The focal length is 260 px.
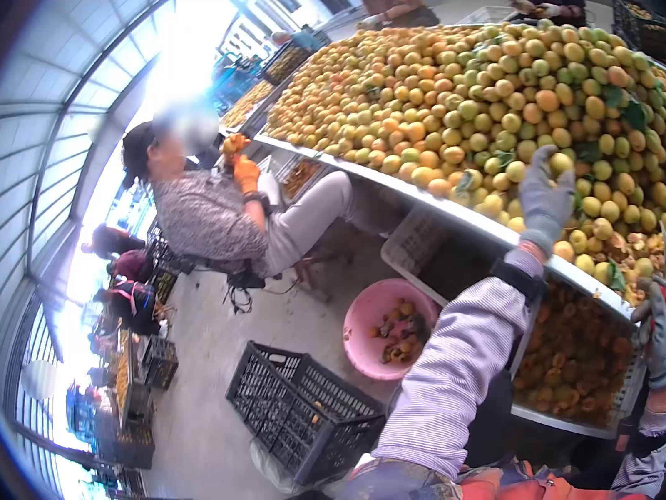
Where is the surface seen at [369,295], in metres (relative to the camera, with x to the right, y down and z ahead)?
(0.131, 0.168, 0.919)

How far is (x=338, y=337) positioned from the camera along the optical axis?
101.9cm

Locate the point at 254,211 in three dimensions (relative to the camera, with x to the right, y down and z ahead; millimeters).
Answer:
(-244, -118, 769)

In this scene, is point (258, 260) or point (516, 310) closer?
point (516, 310)

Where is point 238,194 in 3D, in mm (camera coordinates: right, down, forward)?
(-316, -182, 797)

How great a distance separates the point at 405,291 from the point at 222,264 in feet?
2.096

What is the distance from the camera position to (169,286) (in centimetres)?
247.5

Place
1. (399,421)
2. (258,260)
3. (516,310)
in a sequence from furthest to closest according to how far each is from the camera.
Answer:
1. (258,260)
2. (516,310)
3. (399,421)

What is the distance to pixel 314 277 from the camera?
49.00 inches

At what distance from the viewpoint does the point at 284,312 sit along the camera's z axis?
129.5 centimetres

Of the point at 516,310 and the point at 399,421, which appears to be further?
the point at 516,310

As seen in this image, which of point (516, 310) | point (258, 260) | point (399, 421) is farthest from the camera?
point (258, 260)

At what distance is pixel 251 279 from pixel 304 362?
0.437 m

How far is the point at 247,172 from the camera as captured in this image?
2.656 feet

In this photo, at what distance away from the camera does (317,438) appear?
0.535m

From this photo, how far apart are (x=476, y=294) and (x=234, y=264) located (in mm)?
744

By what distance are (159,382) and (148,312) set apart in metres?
0.670

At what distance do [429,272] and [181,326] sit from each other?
2115mm

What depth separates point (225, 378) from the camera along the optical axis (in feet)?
4.401

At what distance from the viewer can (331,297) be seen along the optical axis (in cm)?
113.4

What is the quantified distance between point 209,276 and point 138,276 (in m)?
1.260

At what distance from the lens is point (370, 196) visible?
0.864 m
